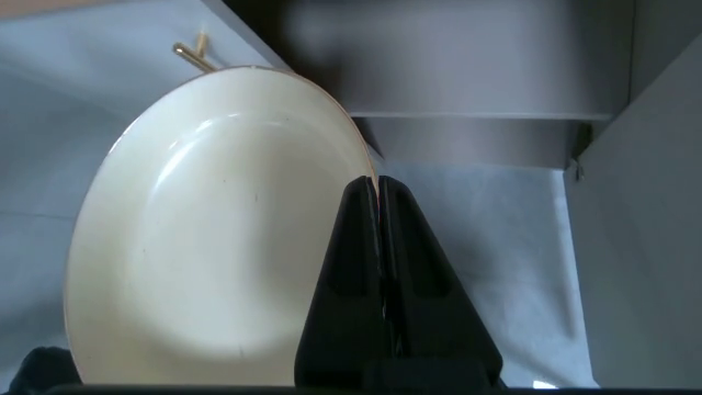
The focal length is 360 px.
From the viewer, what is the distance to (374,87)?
21.96 inches

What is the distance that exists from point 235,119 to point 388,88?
1.276 feet

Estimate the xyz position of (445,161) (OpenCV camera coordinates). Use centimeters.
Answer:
(20.7, -7.3, 77.9)

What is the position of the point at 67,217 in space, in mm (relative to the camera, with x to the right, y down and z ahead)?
(-494, 39, 628)

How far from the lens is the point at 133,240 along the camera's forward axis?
197 mm

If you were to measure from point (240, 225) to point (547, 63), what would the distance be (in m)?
0.459

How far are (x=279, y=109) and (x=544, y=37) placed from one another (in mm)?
440

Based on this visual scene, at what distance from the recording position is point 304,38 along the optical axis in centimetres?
61.5

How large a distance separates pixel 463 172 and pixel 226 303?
0.807m

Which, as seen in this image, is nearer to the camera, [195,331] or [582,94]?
[195,331]

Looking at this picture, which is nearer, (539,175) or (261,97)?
(261,97)

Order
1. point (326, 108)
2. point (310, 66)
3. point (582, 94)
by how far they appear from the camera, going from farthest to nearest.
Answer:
point (310, 66) > point (582, 94) > point (326, 108)

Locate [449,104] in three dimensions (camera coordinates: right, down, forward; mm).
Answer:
(140, -128, 510)

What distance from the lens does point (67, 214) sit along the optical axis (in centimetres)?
62.7

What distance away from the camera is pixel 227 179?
0.198 m

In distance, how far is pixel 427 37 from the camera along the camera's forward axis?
1.766 ft

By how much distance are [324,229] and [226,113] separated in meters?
0.086

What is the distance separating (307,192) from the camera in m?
0.183

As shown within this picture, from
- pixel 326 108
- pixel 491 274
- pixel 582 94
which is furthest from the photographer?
pixel 491 274

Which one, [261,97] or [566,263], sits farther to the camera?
[566,263]

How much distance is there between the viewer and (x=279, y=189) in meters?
0.189

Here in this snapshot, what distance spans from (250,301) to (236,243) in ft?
0.102

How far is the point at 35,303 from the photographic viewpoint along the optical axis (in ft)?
1.988
